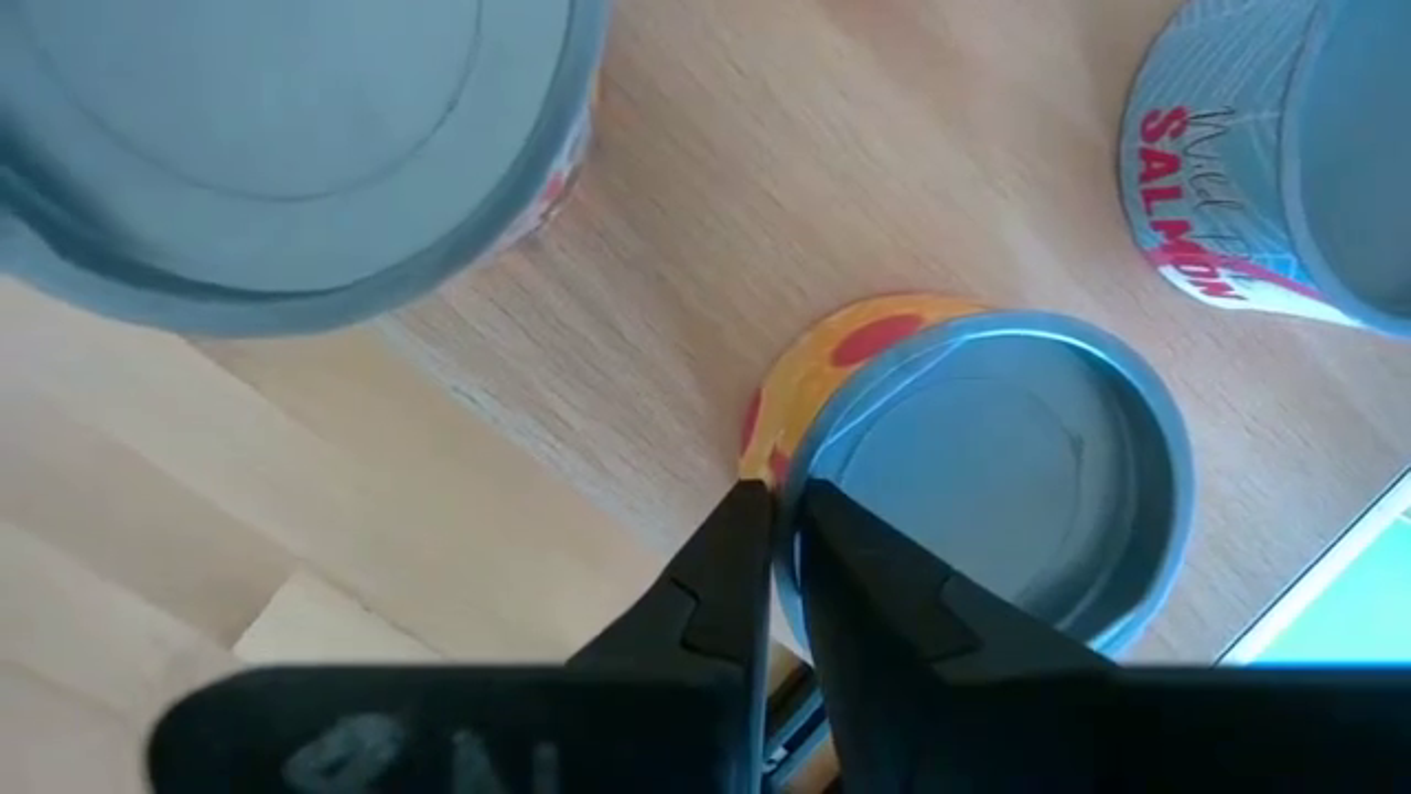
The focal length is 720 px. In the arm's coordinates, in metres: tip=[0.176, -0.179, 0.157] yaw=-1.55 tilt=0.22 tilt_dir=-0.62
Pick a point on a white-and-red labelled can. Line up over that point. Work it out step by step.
White-and-red labelled can: pixel (1266, 144)
Where the gripper would land: (744, 472)
Gap right in the image ~ 0.069 m
Gap up in the image ~ 0.055 m
Image right, in the arm's axes = (cos(yaw), sin(yaw)) = (cos(-1.55), sin(-1.55)) = (0.021, -1.000)
Image up, in the arm's axes = (-sin(yaw), cos(yaw)) = (1.000, 0.021)
Move = gap right * image right + gap up * image up = 0.069 * (0.021, -1.000) + 0.055 * (1.000, 0.021) = (0.056, -0.068) m
New position = tip + move = (0.176, -0.179) + (0.056, -0.068) = (0.232, -0.247) m
Length of the move = sqrt(0.056**2 + (-0.068)**2) = 0.088 m
Lined up to begin with (within 0.02 m)? 0.088 >= 0.02, so no
